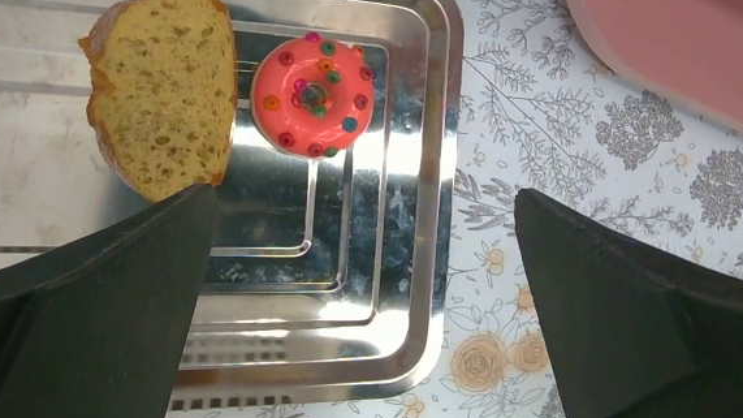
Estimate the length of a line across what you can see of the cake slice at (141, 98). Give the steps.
True size ≈ 7.4 cm
Opposite edges: (87, 104), (236, 88)
Apparent size = √((236 - 87)² + (104 - 88)²) = 150 px
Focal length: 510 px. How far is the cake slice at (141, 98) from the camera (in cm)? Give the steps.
Depth = focal length · true size / apparent size = 510 · 7.4 / 150 = 25.2 cm
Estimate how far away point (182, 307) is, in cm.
12.5
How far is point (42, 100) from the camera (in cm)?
26.8
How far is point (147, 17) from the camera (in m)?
0.26
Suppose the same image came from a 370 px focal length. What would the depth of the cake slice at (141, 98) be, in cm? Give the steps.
Depth = focal length · true size / apparent size = 370 · 7.4 / 150 = 18.3 cm
